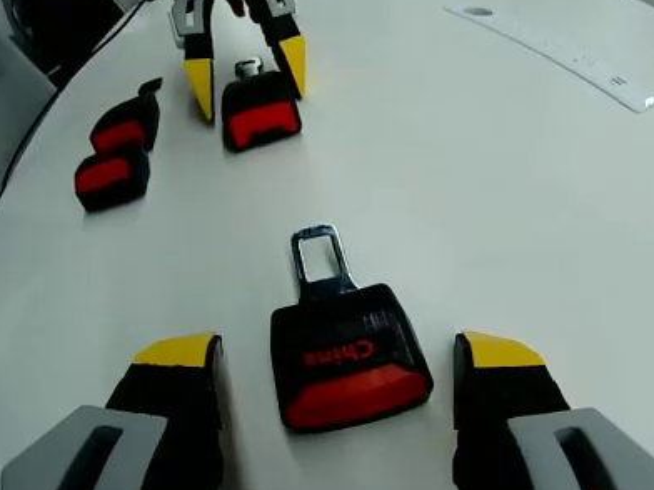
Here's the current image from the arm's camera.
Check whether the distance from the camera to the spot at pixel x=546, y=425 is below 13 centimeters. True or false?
true
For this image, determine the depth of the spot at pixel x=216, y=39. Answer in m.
0.406 meters
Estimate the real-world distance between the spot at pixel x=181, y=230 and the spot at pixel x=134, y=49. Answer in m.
0.498 meters
